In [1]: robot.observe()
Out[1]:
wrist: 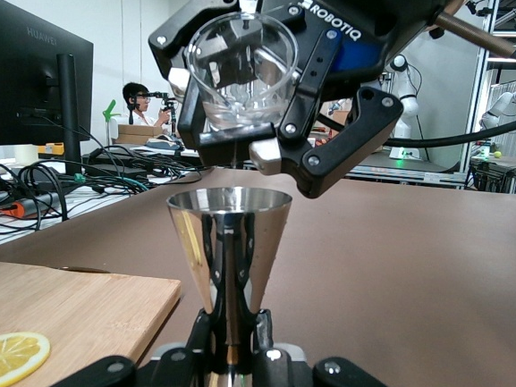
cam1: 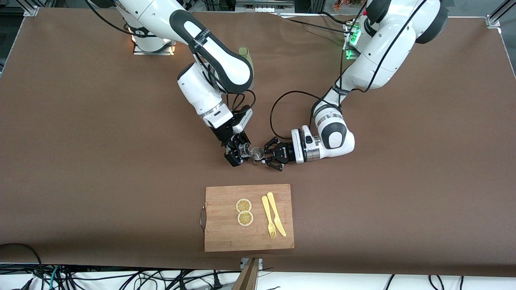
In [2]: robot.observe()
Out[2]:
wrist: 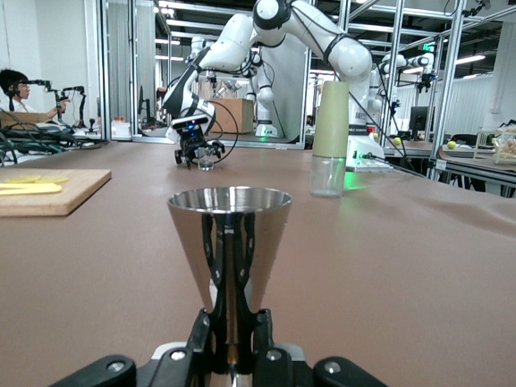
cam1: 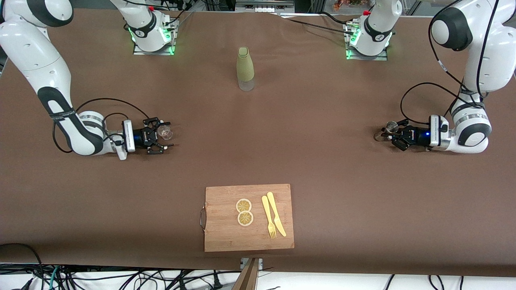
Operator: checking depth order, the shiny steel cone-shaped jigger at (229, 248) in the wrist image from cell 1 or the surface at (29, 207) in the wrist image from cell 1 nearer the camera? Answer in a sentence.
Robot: From the camera's viewpoint, the closer of the shiny steel cone-shaped jigger at (229, 248) in the wrist image from cell 1 and the surface at (29, 207) in the wrist image from cell 1 is the shiny steel cone-shaped jigger at (229, 248) in the wrist image from cell 1.
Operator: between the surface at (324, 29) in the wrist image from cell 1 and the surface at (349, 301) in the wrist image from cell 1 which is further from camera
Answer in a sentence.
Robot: When the surface at (324, 29) in the wrist image from cell 1 and the surface at (349, 301) in the wrist image from cell 1 are compared by camera distance, the farther is the surface at (349, 301) in the wrist image from cell 1.
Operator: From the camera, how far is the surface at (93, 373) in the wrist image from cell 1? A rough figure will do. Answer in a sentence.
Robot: Relative to the camera, the surface at (93, 373) in the wrist image from cell 1 sits at a depth of 11 cm.
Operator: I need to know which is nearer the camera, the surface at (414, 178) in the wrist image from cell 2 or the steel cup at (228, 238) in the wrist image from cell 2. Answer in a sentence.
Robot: Out of the surface at (414, 178) in the wrist image from cell 2 and the steel cup at (228, 238) in the wrist image from cell 2, closest to the camera is the steel cup at (228, 238) in the wrist image from cell 2.
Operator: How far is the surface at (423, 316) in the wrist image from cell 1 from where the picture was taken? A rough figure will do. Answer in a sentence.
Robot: Along the camera's viewing axis, the surface at (423, 316) in the wrist image from cell 1 is 37 cm out.
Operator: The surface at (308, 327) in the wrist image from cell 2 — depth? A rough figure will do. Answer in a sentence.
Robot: Measured from the camera, the surface at (308, 327) in the wrist image from cell 2 is 26 cm away.
